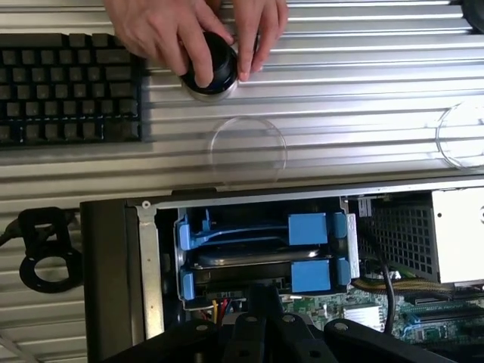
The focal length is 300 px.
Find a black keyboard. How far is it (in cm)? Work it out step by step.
Pixel: (71, 87)
Edge pixels: (71, 34), (71, 143)
Size in pixels = 143 − 34 = 109 px
Real size ≈ 12.0 cm
Distance from the camera = focal length × real size ÷ size in pixels = 300 × 12.0 ÷ 109 = 33.0 cm
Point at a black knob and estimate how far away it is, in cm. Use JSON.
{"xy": [224, 57], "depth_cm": 31.1}
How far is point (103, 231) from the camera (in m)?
0.179
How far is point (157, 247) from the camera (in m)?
0.182
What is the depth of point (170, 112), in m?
0.361
